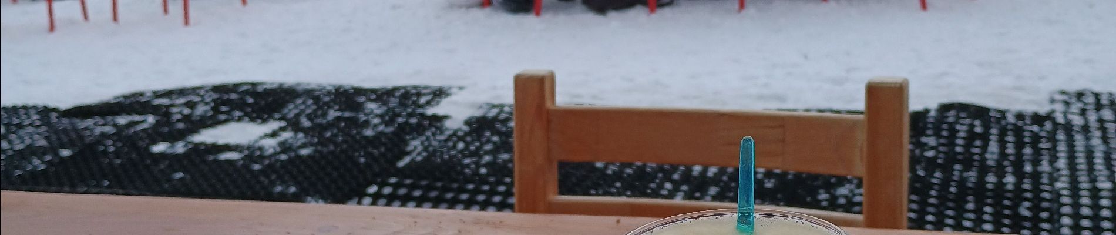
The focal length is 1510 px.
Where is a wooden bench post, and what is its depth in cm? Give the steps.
Position in the image: (886, 154)
Opposite edges: (885, 227), (887, 78)
Span in pixels = √((887 − 885)² + (227 − 78)²) = 149 px
True span ≈ 15.9 cm
Distance = focal length × true span / span in pixels = 1510 × 15.9 / 149 = 161.1 cm
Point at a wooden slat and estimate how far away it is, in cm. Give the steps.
Position in the image: (710, 137)
Opposite edges: (551, 130), (861, 144)
Span in pixels = √((861 − 551)² + (144 − 130)²) = 310 px
True span ≈ 35.1 cm
Distance = focal length × true span / span in pixels = 1510 × 35.1 / 310 = 171.0 cm
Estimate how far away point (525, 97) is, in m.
1.733
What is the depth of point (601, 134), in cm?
174.0
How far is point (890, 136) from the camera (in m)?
1.603
